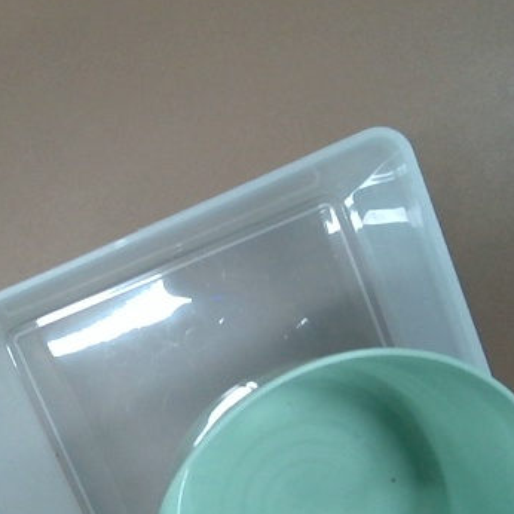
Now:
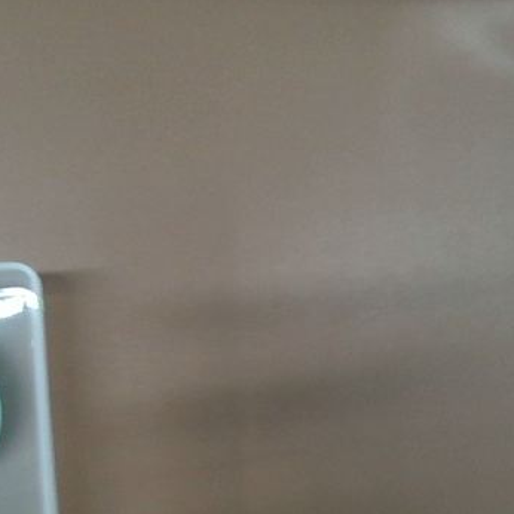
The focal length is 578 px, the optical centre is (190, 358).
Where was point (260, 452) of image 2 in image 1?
out of view
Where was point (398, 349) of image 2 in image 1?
out of view
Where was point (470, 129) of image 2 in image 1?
out of view
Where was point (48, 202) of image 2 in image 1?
[315, 72]
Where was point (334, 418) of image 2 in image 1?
out of view
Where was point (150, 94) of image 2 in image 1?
out of view
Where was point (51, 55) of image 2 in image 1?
out of view
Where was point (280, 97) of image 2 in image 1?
out of view
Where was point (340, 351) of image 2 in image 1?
out of view
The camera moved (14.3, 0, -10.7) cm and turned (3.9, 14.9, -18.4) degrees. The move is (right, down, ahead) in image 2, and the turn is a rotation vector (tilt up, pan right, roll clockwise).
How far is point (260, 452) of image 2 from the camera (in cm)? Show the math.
In image 1: out of view, so can't triangulate
Estimated depth: about 50.5 cm
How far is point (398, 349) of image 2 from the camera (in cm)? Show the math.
In image 1: out of view, so can't triangulate
Estimated depth: about 52.1 cm
